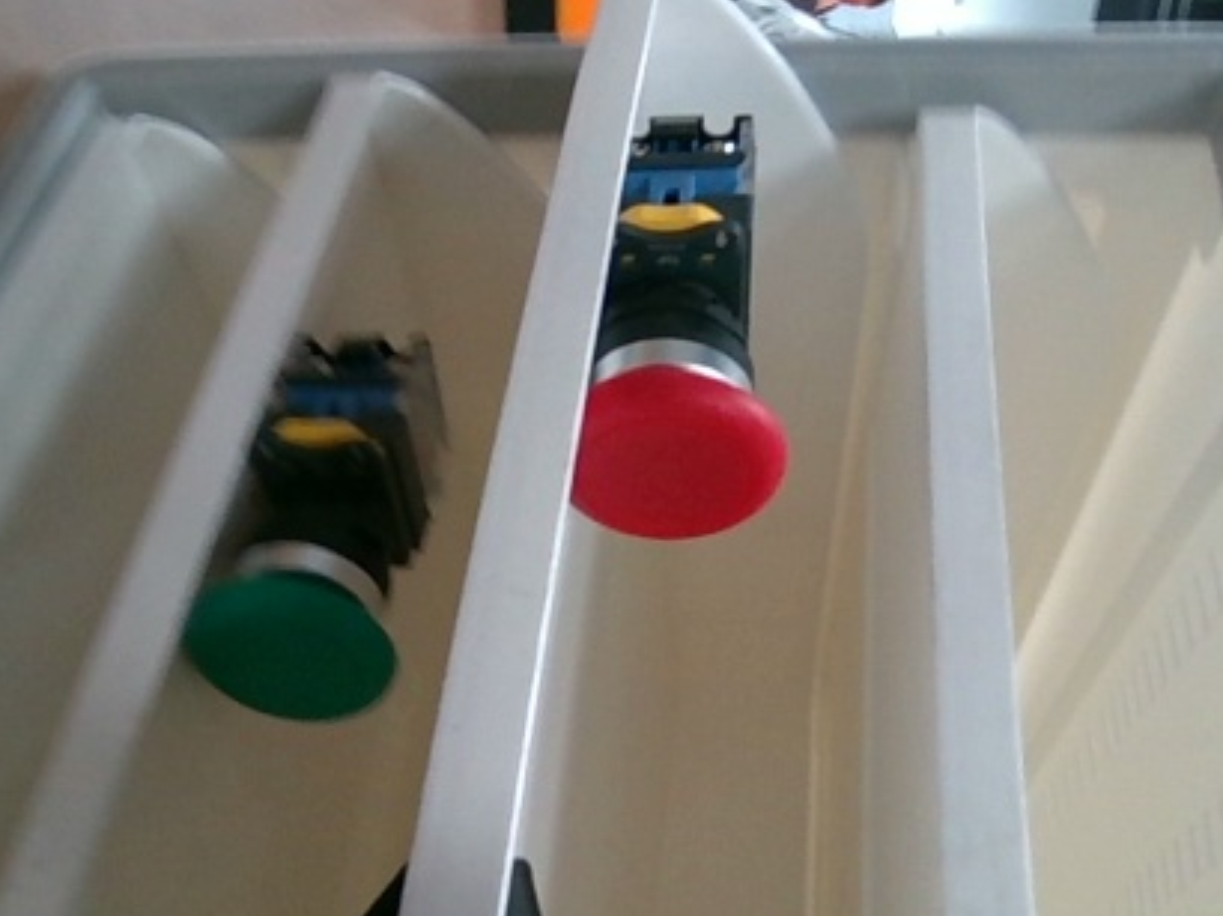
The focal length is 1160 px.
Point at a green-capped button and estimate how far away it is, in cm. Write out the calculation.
Position in the image: (290, 645)
Endpoints: (190, 619), (395, 671)
Size in the image = sqrt((395 - 190)**2 + (671 - 619)**2) = 211 px
Real size ~ 3.8 cm
Distance = focal length * real size / size in the image = 1160 * 3.8 / 211 = 20.9 cm
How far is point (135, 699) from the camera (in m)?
0.19
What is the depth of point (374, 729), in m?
0.26
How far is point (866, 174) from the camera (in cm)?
24.8
